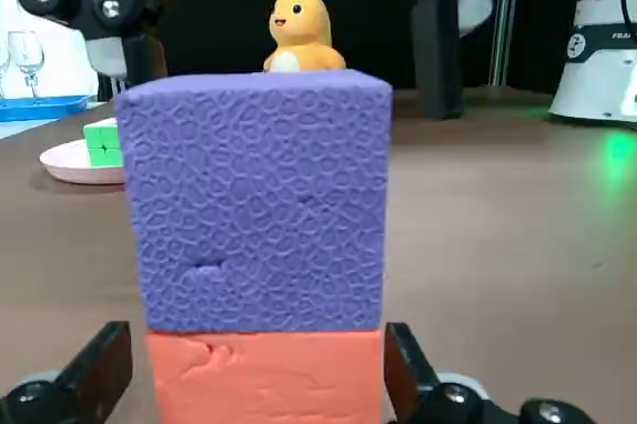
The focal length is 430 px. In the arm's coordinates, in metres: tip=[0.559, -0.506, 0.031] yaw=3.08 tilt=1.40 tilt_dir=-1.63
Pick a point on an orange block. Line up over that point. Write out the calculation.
Orange block: pixel (265, 389)
Where the gripper would land: (266, 400)
Gap right in the picture ≈ 0.005 m
Gap up in the picture ≈ -0.042 m, after correcting for the viewing angle (in raw pixels, the point is above the landing spot)
Picture right, in the arm's axes = (cos(yaw), sin(yaw)) = (cos(3.08), sin(3.08)) = (-0.998, 0.062)
Picture up, in the arm's axes = (-sin(yaw), cos(yaw)) = (-0.062, -0.998)
Move = gap right × picture right + gap up × picture up = 0.005 × (-0.998, 0.062) + (-0.042) × (-0.062, -0.998) = (-0.002, 0.042) m
Goal = tip + move = (0.559, -0.506) + (-0.002, 0.042) = (0.557, -0.464) m
Distance to move = √((-0.002)² + 0.042²) = 0.042 m
Lined up before the move (within 0.02 m)? 0.042 ≥ 0.02, so no
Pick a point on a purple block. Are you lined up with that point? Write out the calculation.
Purple block: pixel (260, 201)
Where the gripper would land: (266, 400)
Gap right in the picture ≈ 0.006 m
Gap up in the picture ≈ -0.040 m, after correcting for the viewing angle (in raw pixels, the point is above the landing spot)
Picture right, in the arm's axes = (cos(yaw), sin(yaw)) = (cos(3.08), sin(3.08)) = (-0.998, 0.062)
Picture up, in the arm's axes = (-sin(yaw), cos(yaw)) = (-0.062, -0.998)
Move = gap right × picture right + gap up × picture up = 0.006 × (-0.998, 0.062) + (-0.040) × (-0.062, -0.998) = (-0.004, 0.040) m
Goal = tip + move = (0.559, -0.506) + (-0.004, 0.040) = (0.555, -0.466) m
Distance to move = √((-0.004)² + 0.040²) = 0.040 m
Lined up (within 0.02 m)? 0.040 ≥ 0.02, so no
